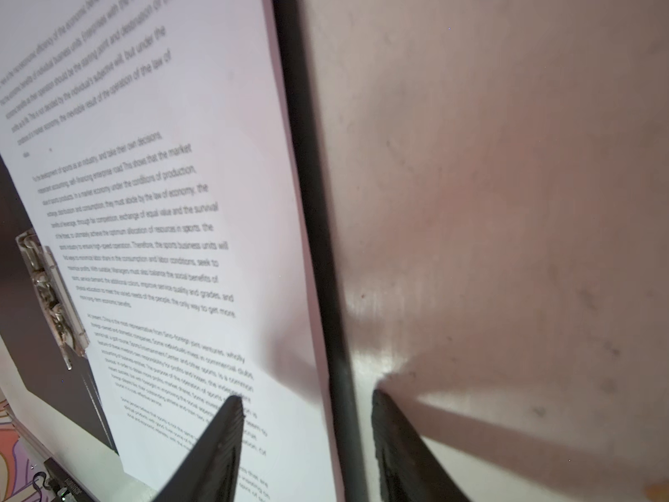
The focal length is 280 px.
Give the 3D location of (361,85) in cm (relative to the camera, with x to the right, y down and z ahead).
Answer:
(0.6, -3.7, 6.8)

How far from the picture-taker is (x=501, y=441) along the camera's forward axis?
8.6cm

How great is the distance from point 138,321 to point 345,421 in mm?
117

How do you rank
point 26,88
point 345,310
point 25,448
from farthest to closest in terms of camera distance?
point 25,448 → point 26,88 → point 345,310

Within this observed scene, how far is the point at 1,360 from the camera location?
389 mm

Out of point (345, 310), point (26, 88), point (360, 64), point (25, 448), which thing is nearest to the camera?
point (360, 64)

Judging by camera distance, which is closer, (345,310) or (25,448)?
(345,310)

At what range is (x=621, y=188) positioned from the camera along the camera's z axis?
0.059 metres

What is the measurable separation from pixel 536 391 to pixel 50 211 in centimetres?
23.6

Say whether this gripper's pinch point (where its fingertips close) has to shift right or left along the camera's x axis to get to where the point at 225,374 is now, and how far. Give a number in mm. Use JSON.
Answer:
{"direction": "left", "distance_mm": 38}

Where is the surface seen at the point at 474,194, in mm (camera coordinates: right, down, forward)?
(31, -12, 68)

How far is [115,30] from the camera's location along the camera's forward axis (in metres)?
0.085

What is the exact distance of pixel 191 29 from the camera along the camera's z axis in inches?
2.92

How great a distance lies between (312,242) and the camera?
0.088 meters

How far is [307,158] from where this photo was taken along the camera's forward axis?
0.078 meters

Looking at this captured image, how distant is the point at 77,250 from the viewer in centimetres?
14.7

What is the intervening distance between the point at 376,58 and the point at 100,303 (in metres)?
0.188

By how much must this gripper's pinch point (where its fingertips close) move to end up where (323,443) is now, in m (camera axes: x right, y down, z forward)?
(0.007, 0.020, 0.017)

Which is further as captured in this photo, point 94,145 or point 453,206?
point 94,145

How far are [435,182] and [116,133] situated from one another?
4.57 inches

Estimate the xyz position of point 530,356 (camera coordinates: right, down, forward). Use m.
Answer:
(0.048, 0.024, 0.075)

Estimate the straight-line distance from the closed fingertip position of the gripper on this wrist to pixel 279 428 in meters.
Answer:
0.036

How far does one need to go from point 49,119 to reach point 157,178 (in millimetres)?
80

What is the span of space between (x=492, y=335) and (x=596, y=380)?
0.021 m

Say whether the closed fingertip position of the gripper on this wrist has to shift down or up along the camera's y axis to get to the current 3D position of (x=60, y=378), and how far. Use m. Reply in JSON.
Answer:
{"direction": "down", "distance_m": 0.069}

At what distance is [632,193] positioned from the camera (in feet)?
0.192
